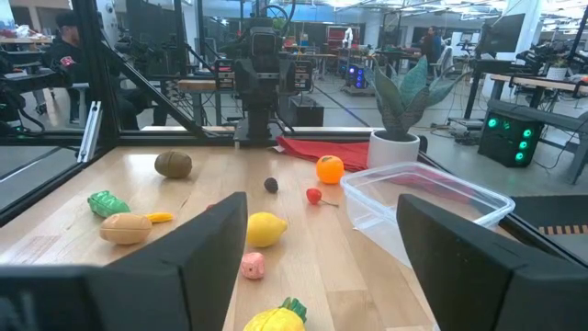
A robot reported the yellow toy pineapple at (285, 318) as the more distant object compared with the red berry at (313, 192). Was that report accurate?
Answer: no
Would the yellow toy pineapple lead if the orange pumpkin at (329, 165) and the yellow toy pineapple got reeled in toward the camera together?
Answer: yes
